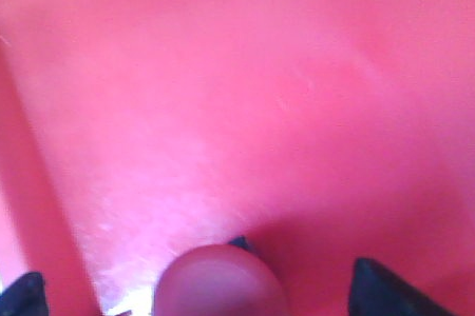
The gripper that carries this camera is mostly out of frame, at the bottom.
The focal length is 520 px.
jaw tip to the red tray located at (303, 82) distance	13.1 centimeters
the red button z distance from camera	13.9 centimeters
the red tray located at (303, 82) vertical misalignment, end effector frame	up by 2.6 centimeters
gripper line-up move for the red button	right by 0.4 centimeters, then down by 1.6 centimeters
